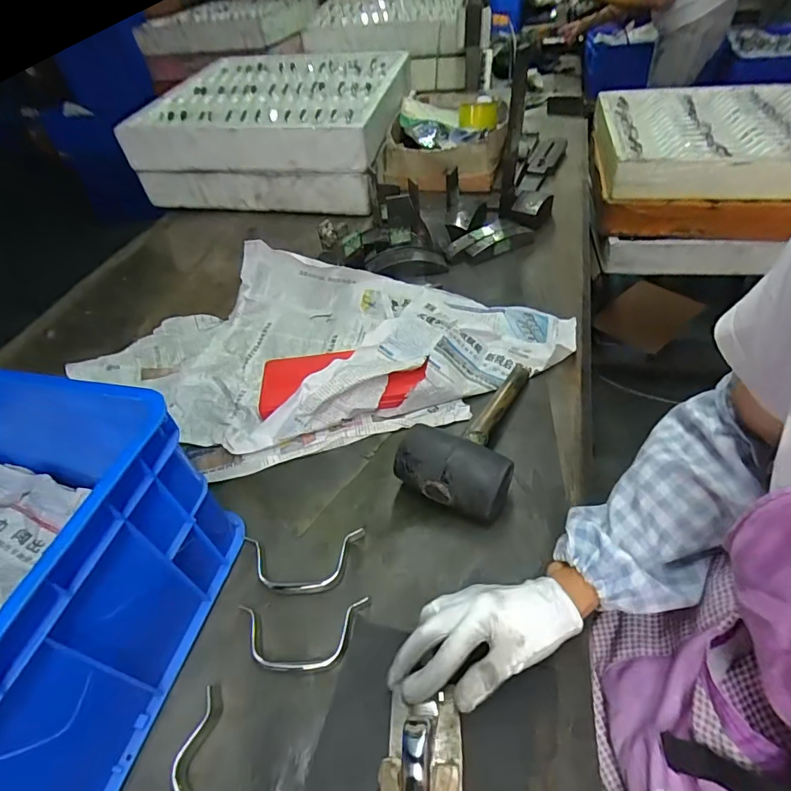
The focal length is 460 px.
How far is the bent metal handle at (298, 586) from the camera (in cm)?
47.0
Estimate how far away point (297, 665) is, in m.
0.41
